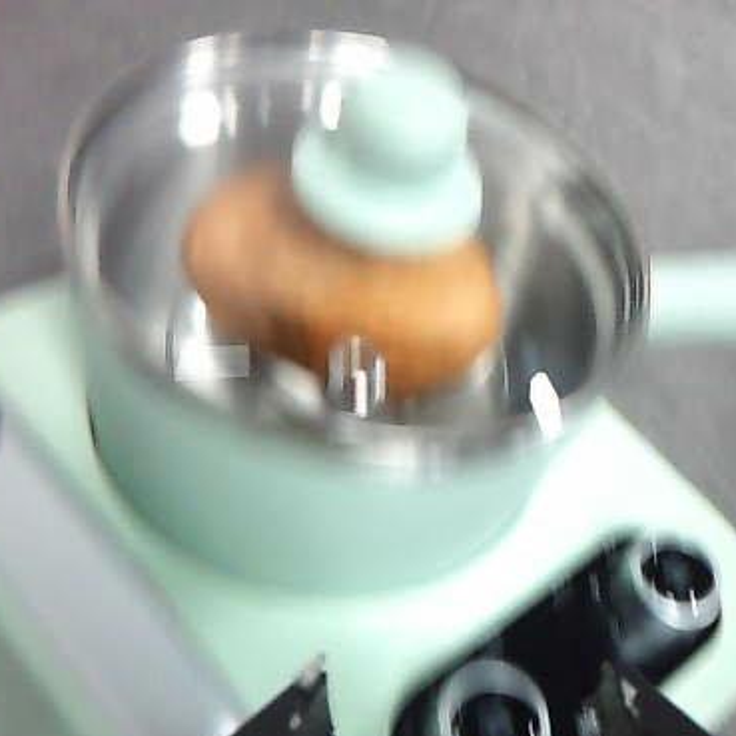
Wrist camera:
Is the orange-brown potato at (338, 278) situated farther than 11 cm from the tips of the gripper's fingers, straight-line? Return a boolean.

true

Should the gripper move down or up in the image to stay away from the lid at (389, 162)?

down

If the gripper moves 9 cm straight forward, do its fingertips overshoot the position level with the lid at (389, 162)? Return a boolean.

false

